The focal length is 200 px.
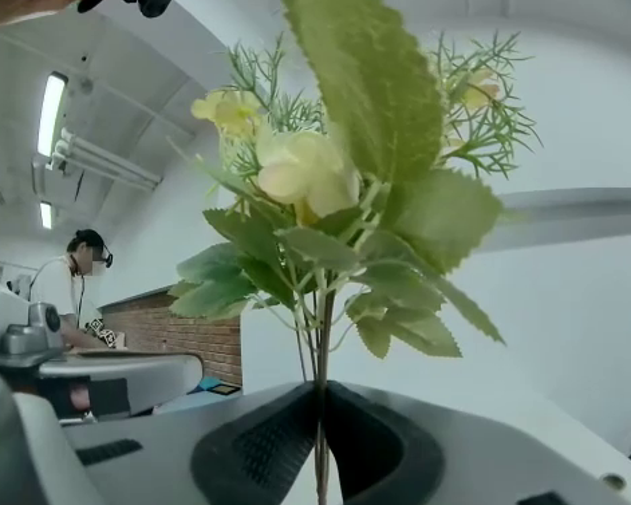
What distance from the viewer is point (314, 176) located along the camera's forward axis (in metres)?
0.09

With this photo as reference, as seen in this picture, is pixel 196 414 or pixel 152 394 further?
pixel 152 394

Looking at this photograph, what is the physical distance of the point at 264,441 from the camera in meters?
0.05

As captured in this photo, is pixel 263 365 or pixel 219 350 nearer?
pixel 263 365

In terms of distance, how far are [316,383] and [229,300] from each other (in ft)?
0.21

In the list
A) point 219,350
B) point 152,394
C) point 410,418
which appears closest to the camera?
point 410,418

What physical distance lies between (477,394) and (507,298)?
1.141 ft

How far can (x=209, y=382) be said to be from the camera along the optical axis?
36.83 inches

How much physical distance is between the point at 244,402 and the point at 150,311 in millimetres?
2350

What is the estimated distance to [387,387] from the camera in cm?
60.5

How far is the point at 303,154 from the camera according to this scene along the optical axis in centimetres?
9.0

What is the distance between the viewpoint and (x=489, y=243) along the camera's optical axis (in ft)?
1.81

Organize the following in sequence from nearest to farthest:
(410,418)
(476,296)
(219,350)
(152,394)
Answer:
1. (410,418)
2. (152,394)
3. (476,296)
4. (219,350)

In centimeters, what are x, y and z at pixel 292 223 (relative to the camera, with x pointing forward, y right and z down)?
(9.9, -1.1, -1.4)

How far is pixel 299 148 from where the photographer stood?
0.297ft

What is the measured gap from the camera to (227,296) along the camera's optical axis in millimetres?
105

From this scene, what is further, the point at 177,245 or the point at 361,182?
the point at 177,245

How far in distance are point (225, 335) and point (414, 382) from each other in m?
1.05

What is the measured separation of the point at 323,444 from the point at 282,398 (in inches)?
1.82

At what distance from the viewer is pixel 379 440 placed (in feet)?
0.17

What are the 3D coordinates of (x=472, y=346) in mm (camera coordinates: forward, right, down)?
(526, 532, 300)

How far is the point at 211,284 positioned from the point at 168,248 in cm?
186.4

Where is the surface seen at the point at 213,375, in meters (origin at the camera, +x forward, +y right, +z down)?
(1.053, -0.655, 0.753)
